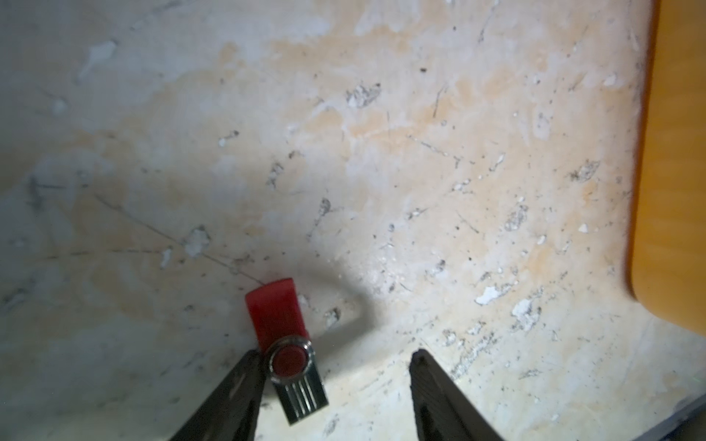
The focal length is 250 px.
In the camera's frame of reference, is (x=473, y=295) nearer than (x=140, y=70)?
No

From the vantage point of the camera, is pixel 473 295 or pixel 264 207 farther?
pixel 473 295

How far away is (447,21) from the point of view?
0.326ft

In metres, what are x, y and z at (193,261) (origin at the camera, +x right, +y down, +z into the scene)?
(-0.051, 0.013, 0.085)

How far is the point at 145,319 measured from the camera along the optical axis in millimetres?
83

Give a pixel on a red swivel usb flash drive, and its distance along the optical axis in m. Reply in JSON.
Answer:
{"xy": [282, 335], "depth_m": 0.090}

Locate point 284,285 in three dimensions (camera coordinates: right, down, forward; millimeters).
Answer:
(-22, 23, 92)

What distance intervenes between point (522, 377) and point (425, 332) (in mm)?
84

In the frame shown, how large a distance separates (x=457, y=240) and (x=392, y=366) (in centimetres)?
6.4

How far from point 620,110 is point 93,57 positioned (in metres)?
0.24

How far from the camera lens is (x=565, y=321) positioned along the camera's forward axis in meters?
0.15

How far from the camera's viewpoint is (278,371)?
0.09 meters

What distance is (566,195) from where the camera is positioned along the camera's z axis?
0.14 meters

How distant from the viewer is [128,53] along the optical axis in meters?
0.07

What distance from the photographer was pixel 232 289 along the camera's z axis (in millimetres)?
90

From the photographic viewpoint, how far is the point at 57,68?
67mm

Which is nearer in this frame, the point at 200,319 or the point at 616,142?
the point at 200,319

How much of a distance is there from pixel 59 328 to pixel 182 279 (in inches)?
1.43
